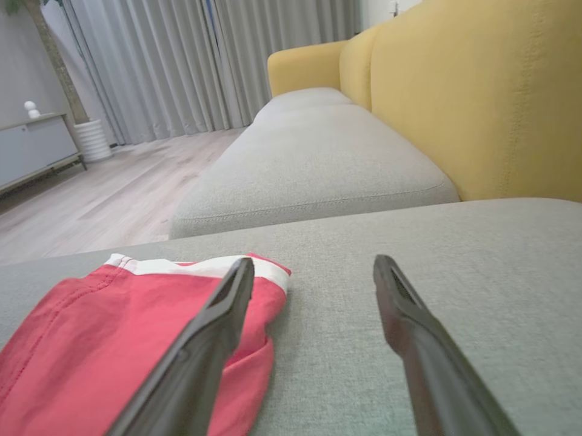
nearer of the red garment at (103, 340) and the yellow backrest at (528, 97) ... The red garment.
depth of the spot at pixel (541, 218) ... 32.0 cm.
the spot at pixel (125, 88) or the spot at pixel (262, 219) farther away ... The spot at pixel (125, 88).
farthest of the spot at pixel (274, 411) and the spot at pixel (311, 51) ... The spot at pixel (311, 51).
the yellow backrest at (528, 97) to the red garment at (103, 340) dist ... 56.1 cm.
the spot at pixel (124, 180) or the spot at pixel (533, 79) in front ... The spot at pixel (533, 79).
